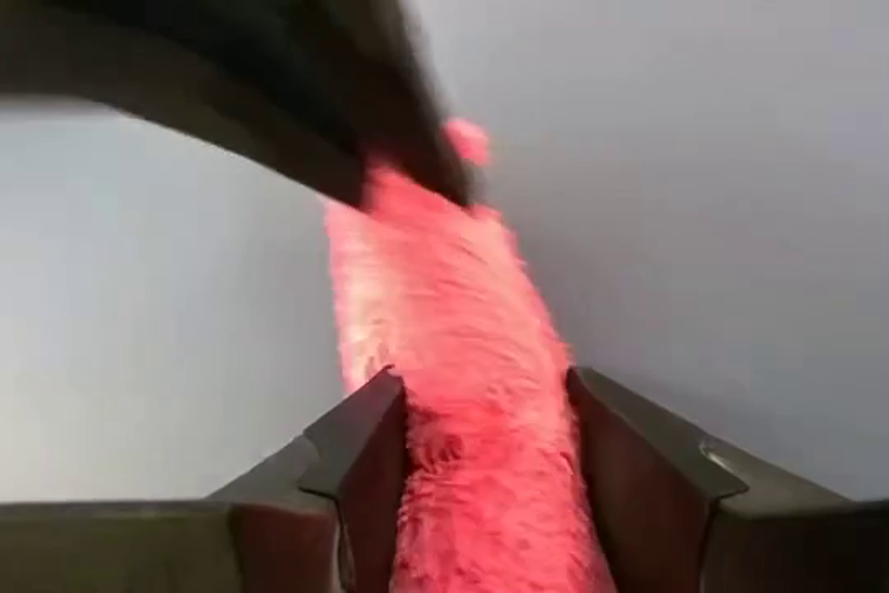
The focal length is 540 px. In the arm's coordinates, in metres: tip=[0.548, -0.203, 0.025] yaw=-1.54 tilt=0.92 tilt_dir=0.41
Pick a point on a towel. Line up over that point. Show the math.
Towel: pixel (443, 297)
Going straight down, the gripper lands at: (488, 393)
Error right in the image ~ -0.001 m
Error up in the image ~ 0.013 m
Image right, in the arm's axes = (cos(yaw), sin(yaw)) = (cos(-1.54), sin(-1.54)) = (0.031, -1.000)
Image up, in the arm's axes = (-sin(yaw), cos(yaw)) = (1.000, 0.031)
Move = error right * image right + error up * image up = -0.001 * (0.031, -1.000) + 0.013 * (1.000, 0.031) = (0.013, 0.001) m
Goal = tip + move = (0.548, -0.203) + (0.013, 0.001) = (0.561, -0.202) m
Length of the move = sqrt(0.013**2 + 0.001**2) = 0.013 m
Lined up before moving (within 0.02 m)? 0.013 < 0.02, so yes
